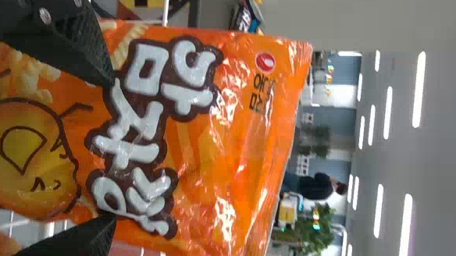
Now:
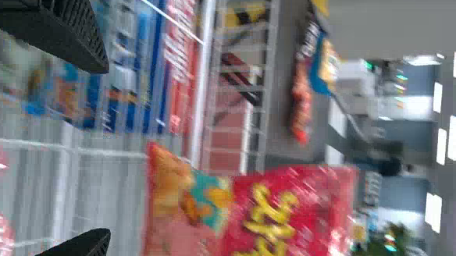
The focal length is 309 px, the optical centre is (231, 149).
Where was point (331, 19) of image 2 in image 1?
[265, 8]
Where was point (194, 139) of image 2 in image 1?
hidden
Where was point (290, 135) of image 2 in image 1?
hidden
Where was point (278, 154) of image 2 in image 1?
hidden
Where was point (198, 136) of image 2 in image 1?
hidden
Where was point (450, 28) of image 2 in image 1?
[376, 26]
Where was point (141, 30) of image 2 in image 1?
out of view
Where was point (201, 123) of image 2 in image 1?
hidden
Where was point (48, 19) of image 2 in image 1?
on the gripper
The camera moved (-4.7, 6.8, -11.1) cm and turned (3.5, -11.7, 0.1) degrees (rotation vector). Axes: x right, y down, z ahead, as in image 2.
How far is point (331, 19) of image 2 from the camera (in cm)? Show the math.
Match in image 1: (265, 8)
Lens distortion: small
With the camera's turn undone = (265, 8) rotated by (-3.5, 11.7, -0.1) degrees = (329, 25)
Parallax in y = 25 - 19 = 6 px, too small to triangulate
Depth by eye ~ 166.3 cm
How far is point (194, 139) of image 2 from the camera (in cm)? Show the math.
Match in image 1: hidden, so can't triangulate
Depth by eye ~ 42.0 cm
